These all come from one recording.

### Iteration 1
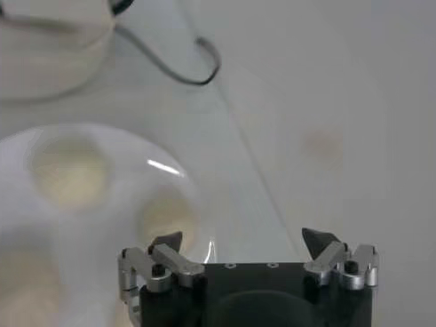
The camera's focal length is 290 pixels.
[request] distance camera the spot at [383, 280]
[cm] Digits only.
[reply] 45
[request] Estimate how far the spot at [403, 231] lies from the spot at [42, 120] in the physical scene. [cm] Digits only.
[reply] 53
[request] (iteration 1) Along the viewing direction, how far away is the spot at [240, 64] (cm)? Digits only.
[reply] 57
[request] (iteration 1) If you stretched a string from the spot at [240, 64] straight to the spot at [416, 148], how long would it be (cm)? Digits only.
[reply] 34

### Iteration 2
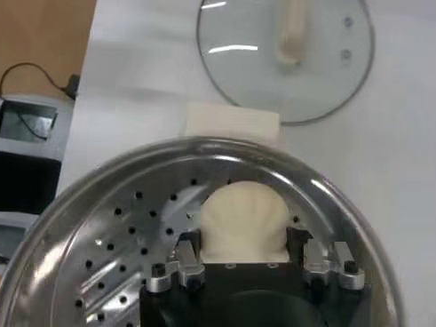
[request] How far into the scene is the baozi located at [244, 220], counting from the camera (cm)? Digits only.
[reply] 21
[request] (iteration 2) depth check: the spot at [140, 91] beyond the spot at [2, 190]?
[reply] no
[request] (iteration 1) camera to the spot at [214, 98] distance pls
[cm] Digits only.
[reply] 59

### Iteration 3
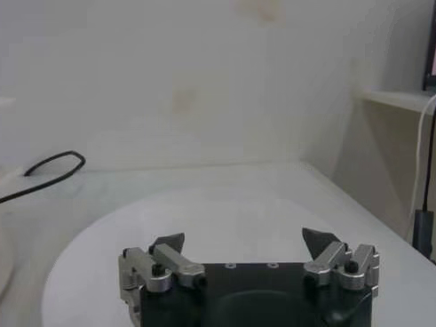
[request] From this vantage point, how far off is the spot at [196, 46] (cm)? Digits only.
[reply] 57
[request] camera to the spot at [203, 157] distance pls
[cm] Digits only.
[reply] 64
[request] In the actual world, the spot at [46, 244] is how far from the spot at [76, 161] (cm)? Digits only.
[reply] 26
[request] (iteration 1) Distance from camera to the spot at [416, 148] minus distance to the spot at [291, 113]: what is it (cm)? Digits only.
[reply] -12
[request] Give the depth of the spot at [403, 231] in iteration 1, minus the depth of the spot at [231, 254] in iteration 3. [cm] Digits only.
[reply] 7
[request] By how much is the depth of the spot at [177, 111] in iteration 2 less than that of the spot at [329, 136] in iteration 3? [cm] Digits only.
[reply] 23
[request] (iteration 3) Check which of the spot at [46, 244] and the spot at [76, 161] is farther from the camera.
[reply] spot at [76, 161]
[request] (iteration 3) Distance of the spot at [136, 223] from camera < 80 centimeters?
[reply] yes
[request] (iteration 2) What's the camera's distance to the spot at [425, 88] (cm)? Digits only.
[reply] 45
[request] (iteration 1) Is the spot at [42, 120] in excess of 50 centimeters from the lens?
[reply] no
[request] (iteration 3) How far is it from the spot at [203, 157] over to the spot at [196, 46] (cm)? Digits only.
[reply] 22
